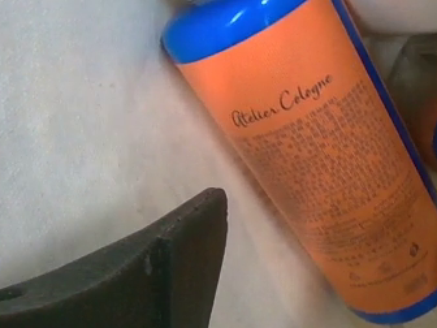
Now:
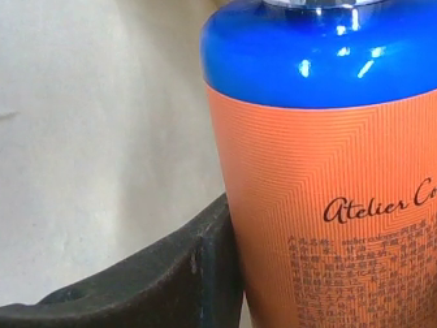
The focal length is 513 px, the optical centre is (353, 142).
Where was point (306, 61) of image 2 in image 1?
moved
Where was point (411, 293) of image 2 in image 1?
moved
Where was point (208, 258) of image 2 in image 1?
on the gripper
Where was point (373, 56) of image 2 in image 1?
moved
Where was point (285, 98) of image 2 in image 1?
moved
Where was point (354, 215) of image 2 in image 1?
moved
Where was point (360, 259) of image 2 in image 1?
moved
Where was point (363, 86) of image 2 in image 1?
moved
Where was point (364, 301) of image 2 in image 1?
moved
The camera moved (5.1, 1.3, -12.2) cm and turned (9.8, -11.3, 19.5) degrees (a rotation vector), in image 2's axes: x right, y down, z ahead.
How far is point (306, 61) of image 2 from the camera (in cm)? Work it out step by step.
In image 1: it moved, so can't triangulate
Estimated depth: about 8.7 cm
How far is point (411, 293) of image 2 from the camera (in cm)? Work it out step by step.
In image 1: it moved, so can't triangulate
Estimated depth: about 11.0 cm
